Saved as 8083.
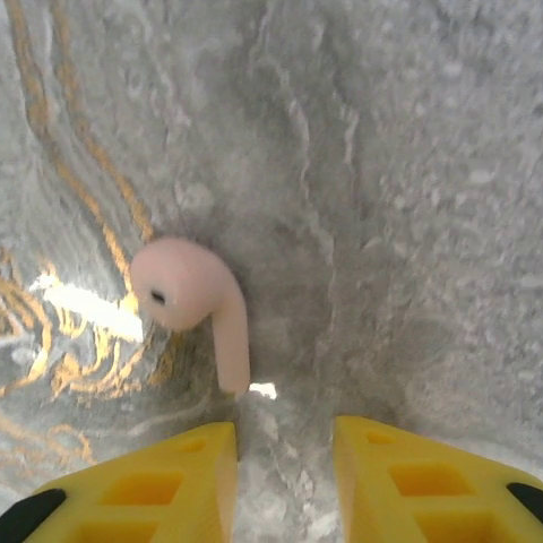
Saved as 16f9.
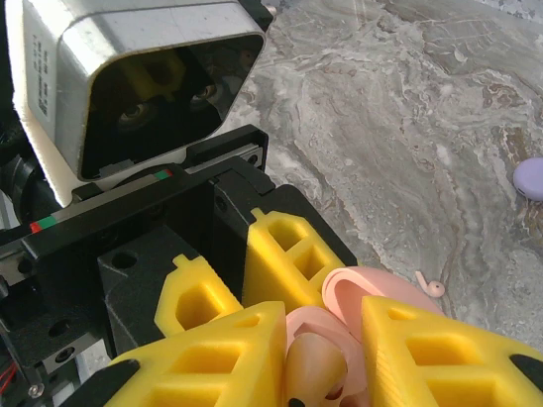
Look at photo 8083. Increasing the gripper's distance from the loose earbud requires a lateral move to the right.
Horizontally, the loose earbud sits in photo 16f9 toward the right.
